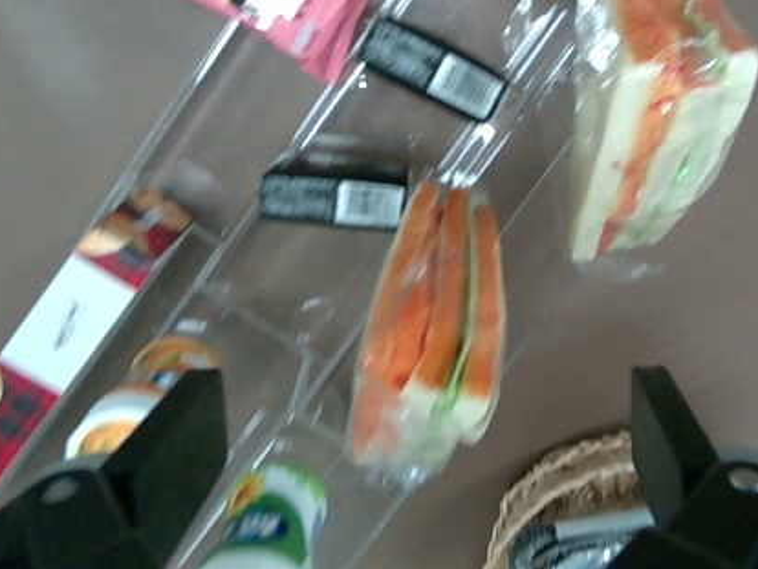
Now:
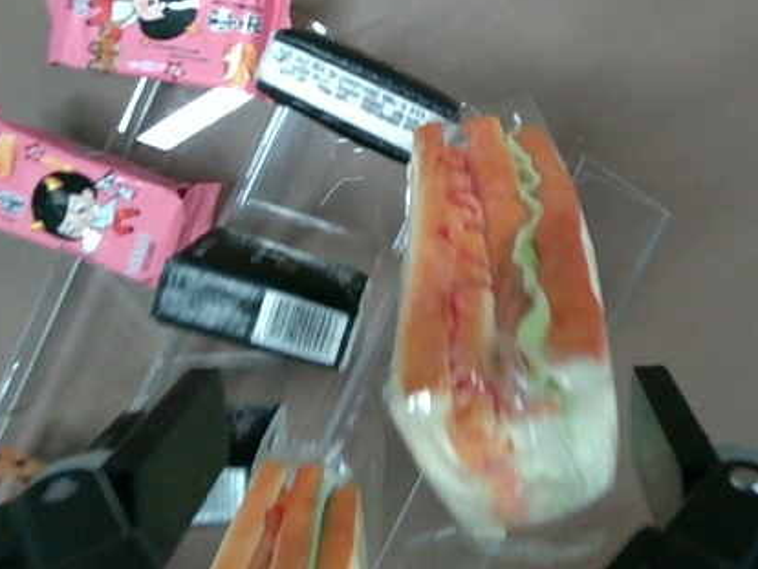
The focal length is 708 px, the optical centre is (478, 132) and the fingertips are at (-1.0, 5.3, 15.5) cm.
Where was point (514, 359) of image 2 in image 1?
[700, 52]
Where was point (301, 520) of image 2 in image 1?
[459, 218]
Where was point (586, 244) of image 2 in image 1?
[727, 16]
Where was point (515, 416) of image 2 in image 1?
[691, 89]
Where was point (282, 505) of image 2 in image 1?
[441, 210]
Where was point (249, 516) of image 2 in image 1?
[417, 215]
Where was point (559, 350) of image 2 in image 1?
[728, 48]
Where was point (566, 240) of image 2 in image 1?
[716, 11]
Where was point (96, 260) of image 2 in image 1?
[267, 37]
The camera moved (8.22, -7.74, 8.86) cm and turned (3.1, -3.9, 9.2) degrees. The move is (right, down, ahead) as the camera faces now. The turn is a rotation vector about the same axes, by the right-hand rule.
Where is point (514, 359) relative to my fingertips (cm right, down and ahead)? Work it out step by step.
In image 1: (700, 52)
Lens distortion: small
Corrected for the turn = (700, 52) rotated by (-3.1, 3.9, -9.2) degrees = (739, 50)
Shift in y = 50 − 359 = -309 px
Pixels from centre = 50 − 132 = -82 px
Depth = (focal length × move down − pixels from centre × move ahead) ÷ shift = (708 × (-7.74) − (-82) × 8.86) ÷ (-309) = (-5479.92 − (-726.52)) ÷ (-309) = -4753.4 ÷ (-309) = 15.4 cm
Right of the camera = (x − centre x) × depth ÷ focal length = (514 − 478) × 15.4 ÷ 708 = 0.8 cm
Down from the camera = (y − centre y) × depth ÷ focal length = (359 − 132) × 15.4 ÷ 708 = 4.9 cm
Offset = (right, down, depth) − fingertips = (0.8, 4.9, 15.4) − (-1.0, 5.3, 15.5) = (1.8, -0.4, -0.1) cm
Would closing now pinch that exact spot? yes
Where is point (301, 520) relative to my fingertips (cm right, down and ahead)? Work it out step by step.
In image 1: (459, 218)
Lens distortion: small
Corrected for the turn = (459, 218) rotated by (-3.1, 3.9, -9.2) degrees = (524, 255)
Shift in y = 255 − 520 = -265 px
Pixels from centre = 255 − 132 = 123 px
Depth = (focal length × move down − pixels from centre × move ahead) ÷ shift = (708 × (-7.74) − 123 × 8.86) ÷ (-265) = (-5479.92 − 1089.78) ÷ (-265) = -6569.7 ÷ (-265) = 24.8 cm
Right of the camera ≈ -6.3 cm
Down from the camera ≈ 13.8 cm
Offset = (right, down, depth) − fingertips = (-6.3, 13.8, 24.8) − (-1.0, 5.3, 15.5) = (-5.3, 8.5, 9.3) cm
Would closing now pinch that exact spot? no
